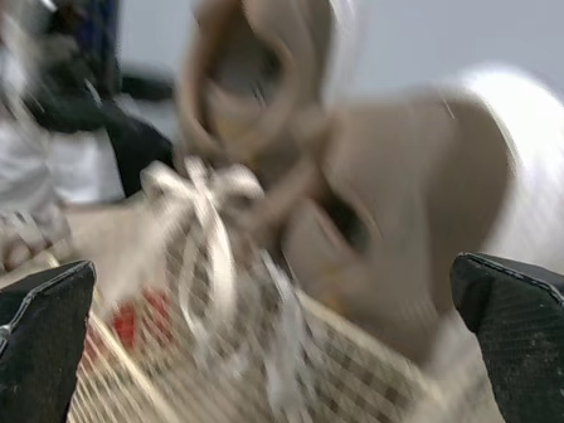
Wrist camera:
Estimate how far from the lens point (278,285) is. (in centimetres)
About 23.6 cm.
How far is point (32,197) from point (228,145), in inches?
The distance is about 28.1 in.
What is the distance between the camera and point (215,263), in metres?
0.248 m or so.
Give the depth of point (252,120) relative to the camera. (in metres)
0.256 m, roughly.
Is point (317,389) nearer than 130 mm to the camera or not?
no
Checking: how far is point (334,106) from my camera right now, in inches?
7.7 in or so.
